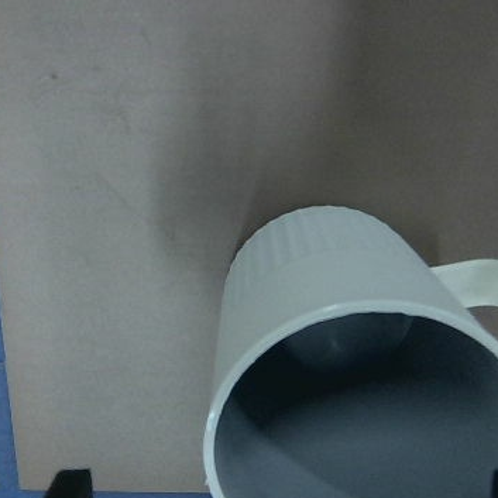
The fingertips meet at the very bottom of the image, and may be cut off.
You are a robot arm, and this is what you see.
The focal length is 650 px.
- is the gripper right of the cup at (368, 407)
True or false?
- False
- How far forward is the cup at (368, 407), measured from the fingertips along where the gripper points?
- 77 mm
